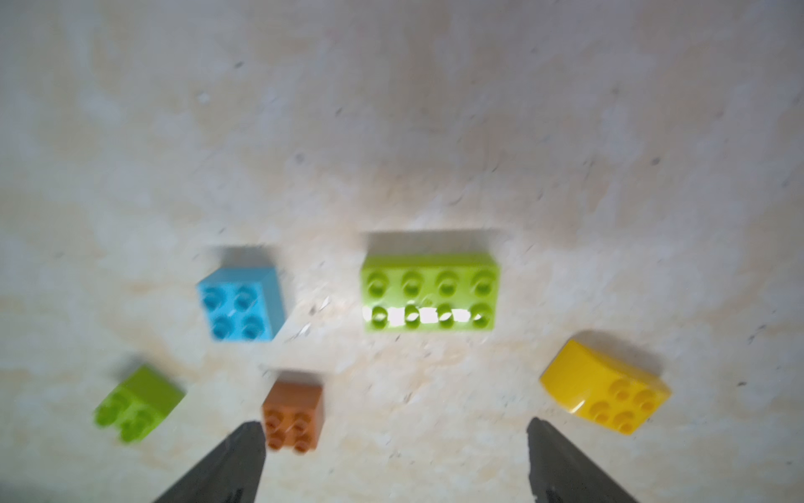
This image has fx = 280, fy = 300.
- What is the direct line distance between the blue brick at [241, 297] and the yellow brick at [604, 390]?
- 19.2 centimetres
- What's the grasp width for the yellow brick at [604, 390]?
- 3.4 centimetres
